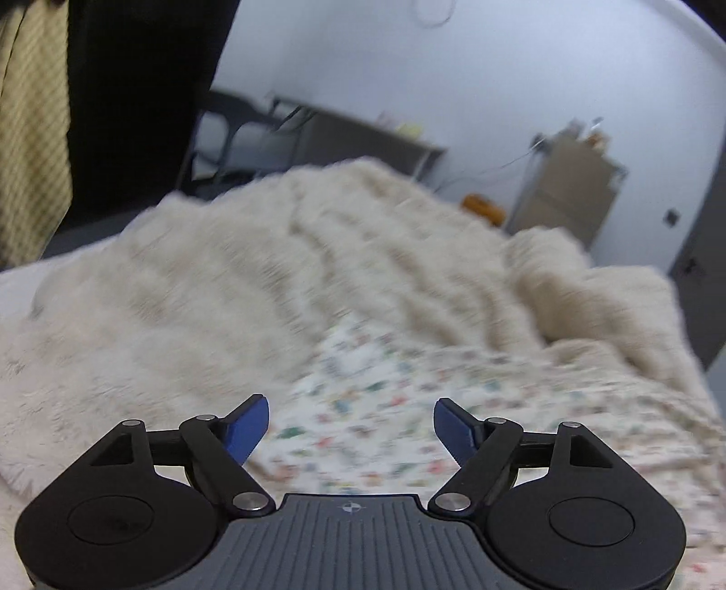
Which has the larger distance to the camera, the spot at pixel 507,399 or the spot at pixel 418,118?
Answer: The spot at pixel 418,118.
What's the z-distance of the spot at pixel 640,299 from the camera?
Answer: About 0.402 meters.
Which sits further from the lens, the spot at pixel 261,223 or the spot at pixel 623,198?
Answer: The spot at pixel 623,198.
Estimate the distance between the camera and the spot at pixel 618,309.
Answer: About 0.402 meters.
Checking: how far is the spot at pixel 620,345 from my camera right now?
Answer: About 0.381 meters.
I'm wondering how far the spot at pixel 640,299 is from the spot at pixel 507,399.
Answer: About 0.319 meters.
